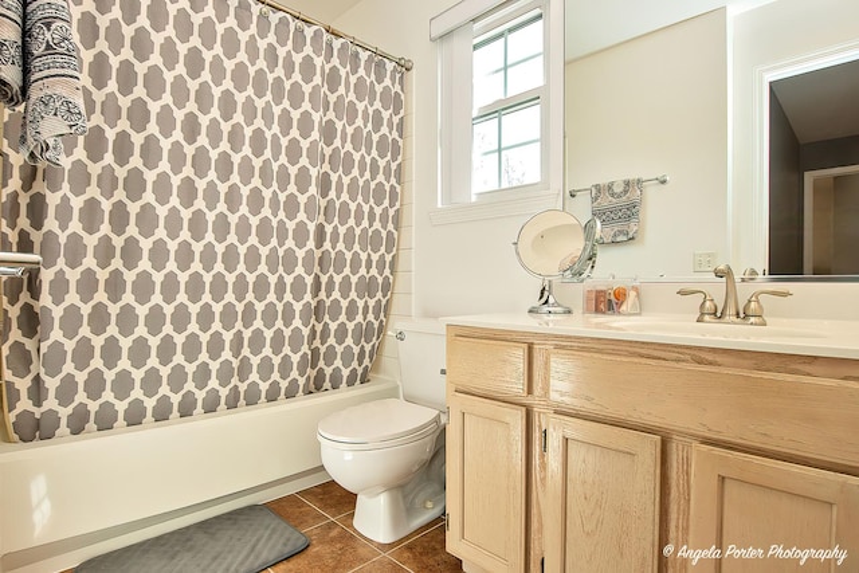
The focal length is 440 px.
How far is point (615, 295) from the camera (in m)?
1.54
